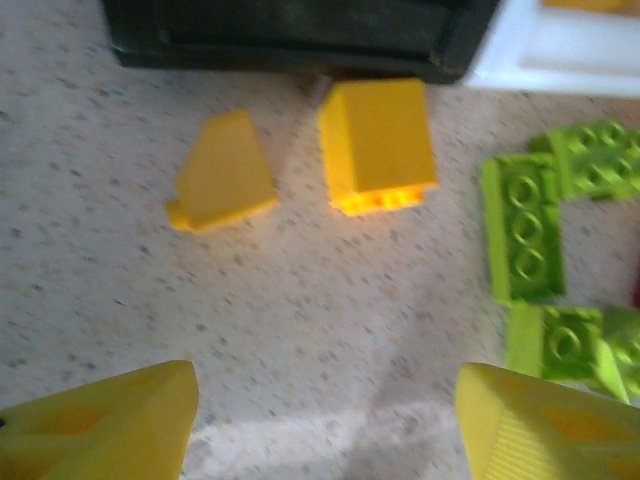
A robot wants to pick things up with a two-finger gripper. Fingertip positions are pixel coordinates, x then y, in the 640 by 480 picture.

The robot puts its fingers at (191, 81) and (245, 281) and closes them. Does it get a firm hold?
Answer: No

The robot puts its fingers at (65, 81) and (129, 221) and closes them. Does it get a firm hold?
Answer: No

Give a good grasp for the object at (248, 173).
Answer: [[136, 190], [294, 179]]

